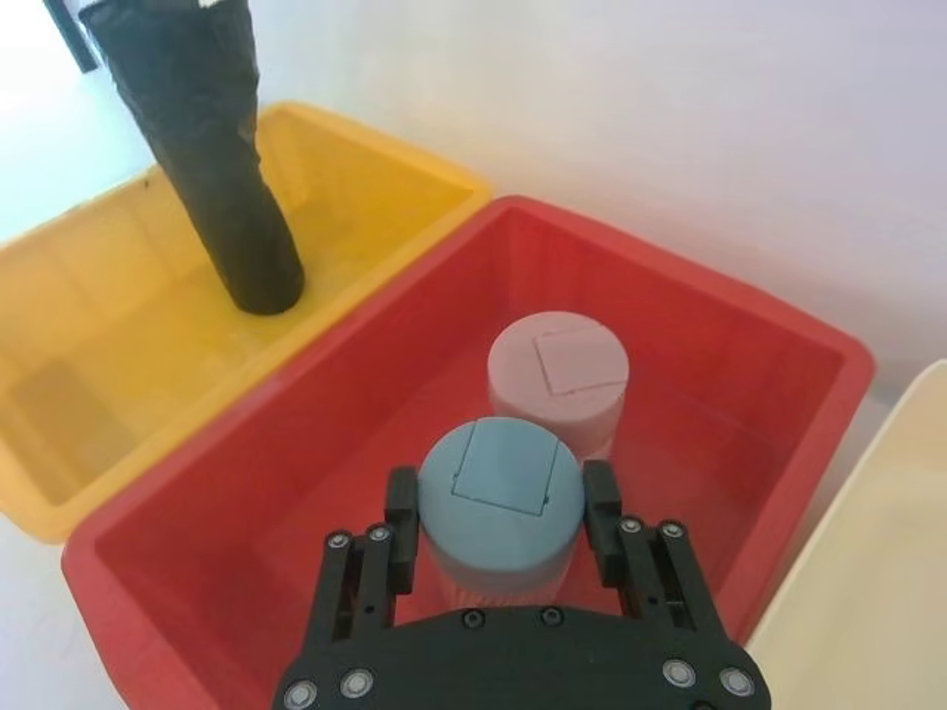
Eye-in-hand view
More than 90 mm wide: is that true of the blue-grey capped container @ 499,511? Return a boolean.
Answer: false
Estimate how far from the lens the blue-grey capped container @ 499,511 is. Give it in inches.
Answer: 6.3 in
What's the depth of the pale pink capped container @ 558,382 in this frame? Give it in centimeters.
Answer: 20.0 cm
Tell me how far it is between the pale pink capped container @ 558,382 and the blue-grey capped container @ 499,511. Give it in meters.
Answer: 0.057 m
